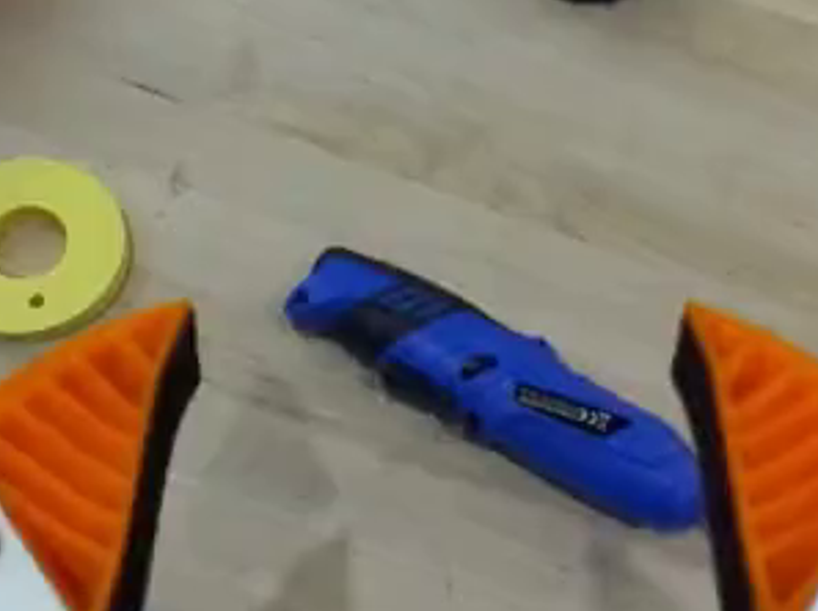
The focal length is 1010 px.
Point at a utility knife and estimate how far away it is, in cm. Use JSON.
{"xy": [494, 389], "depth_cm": 43.4}
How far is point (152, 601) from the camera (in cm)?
42.2
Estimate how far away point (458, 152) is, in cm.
52.2
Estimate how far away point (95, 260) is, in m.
0.463
